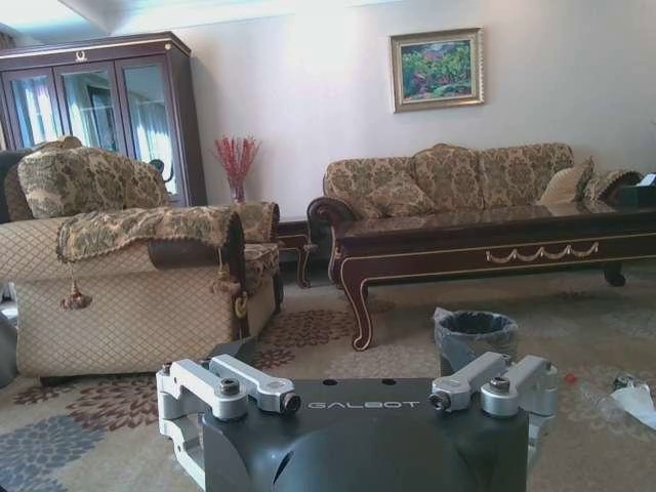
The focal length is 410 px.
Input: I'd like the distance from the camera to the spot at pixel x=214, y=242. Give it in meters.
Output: 1.353 meters.
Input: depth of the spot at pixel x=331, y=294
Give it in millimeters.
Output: I'd estimate 2741 millimeters.
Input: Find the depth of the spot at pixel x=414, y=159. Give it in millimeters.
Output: Maybe 3410 millimeters.
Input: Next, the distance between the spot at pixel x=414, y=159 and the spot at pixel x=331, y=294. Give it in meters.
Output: It comes to 1.446 meters.
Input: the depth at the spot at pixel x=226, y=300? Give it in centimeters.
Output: It's about 152.4 centimeters away.
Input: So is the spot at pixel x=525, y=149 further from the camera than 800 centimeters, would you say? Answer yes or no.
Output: no
